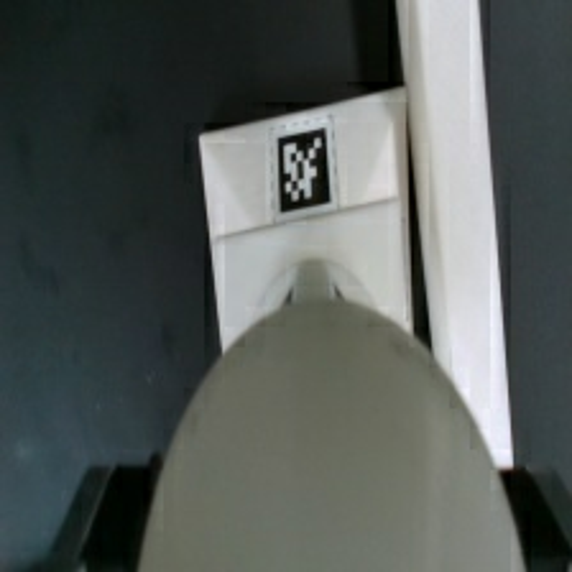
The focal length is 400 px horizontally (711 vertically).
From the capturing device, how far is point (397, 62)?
0.549 ft

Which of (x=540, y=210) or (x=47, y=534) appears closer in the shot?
(x=540, y=210)

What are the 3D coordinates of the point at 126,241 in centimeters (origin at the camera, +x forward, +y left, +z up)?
(18.3, 7.4, 1.0)

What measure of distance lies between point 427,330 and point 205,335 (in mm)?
102

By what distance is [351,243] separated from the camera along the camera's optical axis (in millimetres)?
156

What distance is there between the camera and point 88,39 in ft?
0.558

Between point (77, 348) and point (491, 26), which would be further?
point (77, 348)

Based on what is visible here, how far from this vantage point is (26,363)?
0.633 feet

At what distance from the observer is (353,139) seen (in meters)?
0.161

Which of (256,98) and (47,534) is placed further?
(47,534)

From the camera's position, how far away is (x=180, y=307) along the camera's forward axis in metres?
0.187

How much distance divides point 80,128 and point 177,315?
0.061 m

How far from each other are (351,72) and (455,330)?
0.072 metres

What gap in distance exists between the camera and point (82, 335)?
19.0 centimetres

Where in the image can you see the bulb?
(312,435)

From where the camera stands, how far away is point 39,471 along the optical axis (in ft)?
0.663

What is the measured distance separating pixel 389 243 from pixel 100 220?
4.96 inches

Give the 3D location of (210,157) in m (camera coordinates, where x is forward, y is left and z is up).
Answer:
(0.166, 0.033, 0.029)
